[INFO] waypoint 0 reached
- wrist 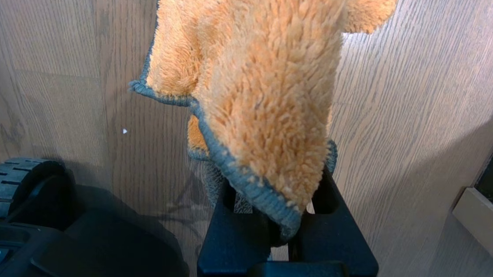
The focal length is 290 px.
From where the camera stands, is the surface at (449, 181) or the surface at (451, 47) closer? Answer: surface at (451, 47)
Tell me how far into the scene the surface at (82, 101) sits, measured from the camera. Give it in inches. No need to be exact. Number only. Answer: 17
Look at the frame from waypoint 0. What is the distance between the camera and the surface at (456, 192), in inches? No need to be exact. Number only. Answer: 18
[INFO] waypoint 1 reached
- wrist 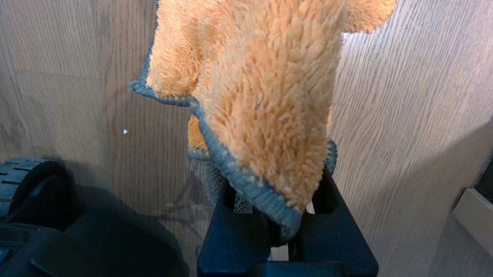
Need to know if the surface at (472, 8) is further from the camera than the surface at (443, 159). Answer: nope
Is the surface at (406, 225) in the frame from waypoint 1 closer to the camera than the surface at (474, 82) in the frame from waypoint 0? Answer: nope
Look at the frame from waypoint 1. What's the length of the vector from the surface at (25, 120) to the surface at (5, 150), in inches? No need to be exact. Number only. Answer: 3
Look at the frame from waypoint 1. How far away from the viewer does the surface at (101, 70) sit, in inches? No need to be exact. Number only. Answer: 16
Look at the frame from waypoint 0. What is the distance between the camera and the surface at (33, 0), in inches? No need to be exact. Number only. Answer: 15
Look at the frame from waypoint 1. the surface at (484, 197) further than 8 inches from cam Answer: yep
